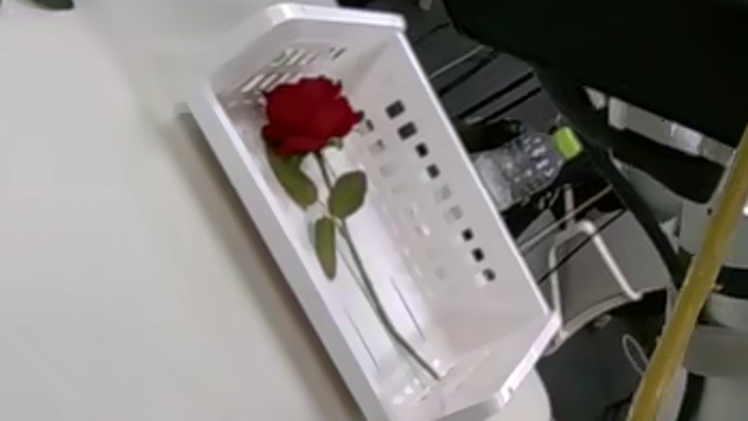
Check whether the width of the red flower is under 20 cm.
yes

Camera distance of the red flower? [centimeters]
72.2

